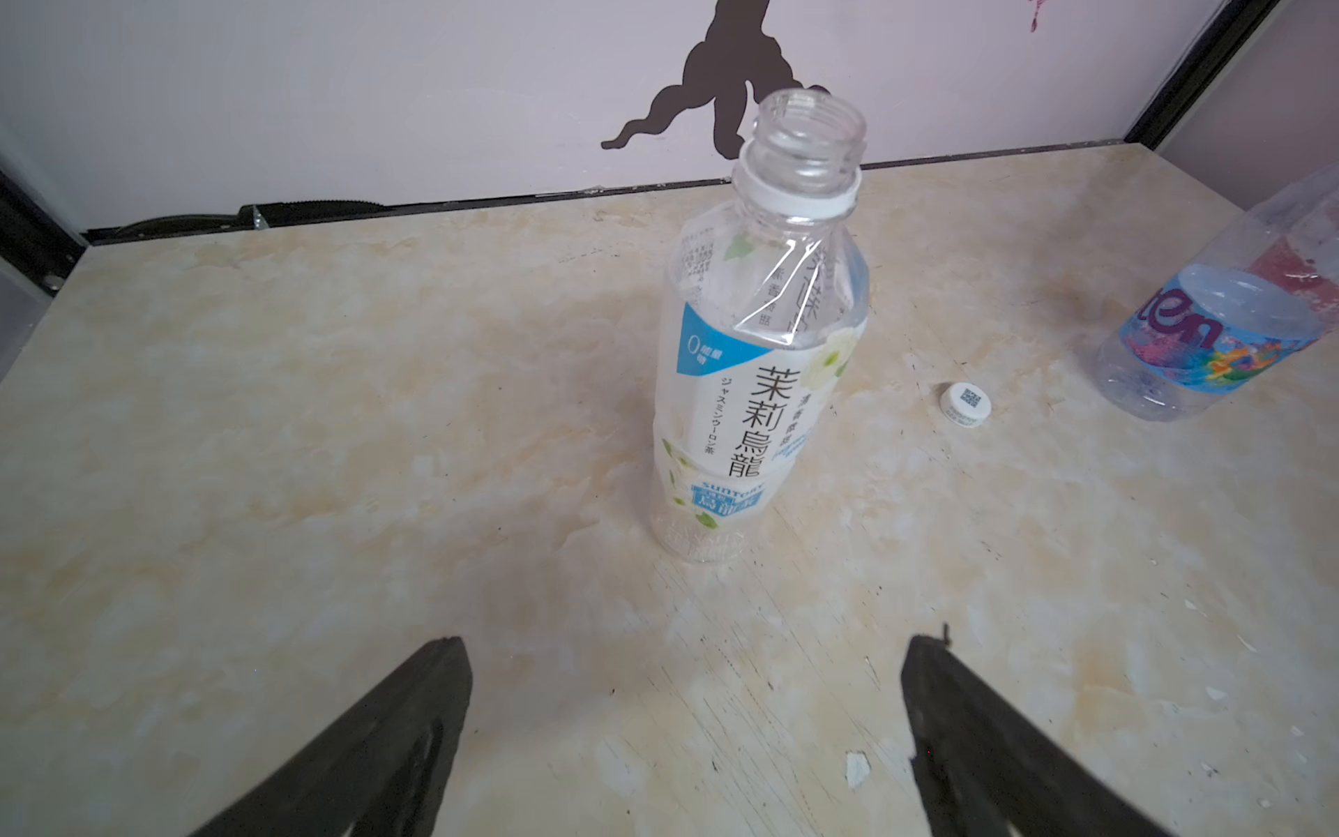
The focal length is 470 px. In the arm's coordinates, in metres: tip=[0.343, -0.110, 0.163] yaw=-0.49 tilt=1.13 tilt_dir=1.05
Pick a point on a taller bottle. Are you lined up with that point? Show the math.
Taller bottle: pixel (754, 347)
Going straight down, the gripper lands at: (654, 732)
Error right in the image ≈ 0.020 m
Error up in the image ≈ 0.069 m
Image right, in the arm's axes = (cos(yaw), sin(yaw)) = (cos(-0.49), sin(-0.49)) = (0.882, -0.471)
Image up, in the arm's axes = (-sin(yaw), cos(yaw)) = (0.471, 0.882)
Move = error right · image right + error up · image up = 0.020 · (0.882, -0.471) + 0.069 · (0.471, 0.882) = (0.050, 0.051) m
Target = tip + move = (0.343, -0.110) + (0.050, 0.051) = (0.393, -0.059) m
Distance to move = √(0.050² + 0.051²) = 0.071 m
Lined up (within 0.02 m)? 0.071 ≥ 0.02, so no
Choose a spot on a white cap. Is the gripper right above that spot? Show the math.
White cap: pixel (966, 402)
Going straight down, the gripper lands at: (654, 732)
Error right in the image ≈ 0.210 m
Error up in the image ≈ 0.179 m
Image right, in the arm's axes = (cos(yaw), sin(yaw)) = (cos(-0.49), sin(-0.49)) = (0.882, -0.471)
Image up, in the arm's axes = (-sin(yaw), cos(yaw)) = (0.471, 0.882)
Move = error right · image right + error up · image up = 0.210 · (0.882, -0.471) + 0.179 · (0.471, 0.882) = (0.270, 0.059) m
Target = tip + move = (0.343, -0.110) + (0.270, 0.059) = (0.613, -0.051) m
Distance to move = √(0.270² + 0.059²) = 0.276 m
Lined up (within 0.02 m)? 0.276 ≥ 0.02, so no
